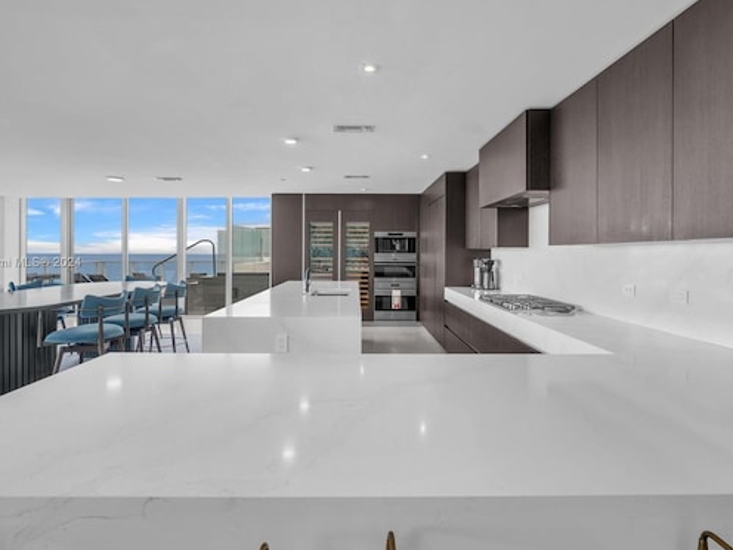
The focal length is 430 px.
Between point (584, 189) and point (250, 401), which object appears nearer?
point (250, 401)

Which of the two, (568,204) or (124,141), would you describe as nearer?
(568,204)

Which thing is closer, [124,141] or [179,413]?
[179,413]

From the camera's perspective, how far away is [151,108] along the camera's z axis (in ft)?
10.2

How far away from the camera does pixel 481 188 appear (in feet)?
13.5

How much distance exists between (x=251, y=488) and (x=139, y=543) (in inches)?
7.7

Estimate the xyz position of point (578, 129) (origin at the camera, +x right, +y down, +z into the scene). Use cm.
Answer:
(132, -91, 266)

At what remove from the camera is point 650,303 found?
243 cm

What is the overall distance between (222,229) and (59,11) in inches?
264

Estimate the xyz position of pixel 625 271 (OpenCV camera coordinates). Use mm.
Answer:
(1610, -26, 2682)

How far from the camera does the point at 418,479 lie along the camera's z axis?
0.72 meters

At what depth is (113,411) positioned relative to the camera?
995mm

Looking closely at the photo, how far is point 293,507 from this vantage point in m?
0.68

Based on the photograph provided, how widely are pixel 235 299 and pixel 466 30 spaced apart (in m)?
7.27

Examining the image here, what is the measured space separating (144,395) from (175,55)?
6.23 feet

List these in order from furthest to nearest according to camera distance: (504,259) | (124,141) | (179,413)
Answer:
(504,259), (124,141), (179,413)

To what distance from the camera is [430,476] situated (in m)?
0.73

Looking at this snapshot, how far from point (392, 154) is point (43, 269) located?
779 cm

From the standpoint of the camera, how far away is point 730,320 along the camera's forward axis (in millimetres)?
1926

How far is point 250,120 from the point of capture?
3.38 metres

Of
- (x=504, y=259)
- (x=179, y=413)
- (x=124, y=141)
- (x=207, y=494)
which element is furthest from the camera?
(x=504, y=259)

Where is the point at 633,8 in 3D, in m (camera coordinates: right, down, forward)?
(1.11, -1.11, 1.76)

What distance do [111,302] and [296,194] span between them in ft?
14.4
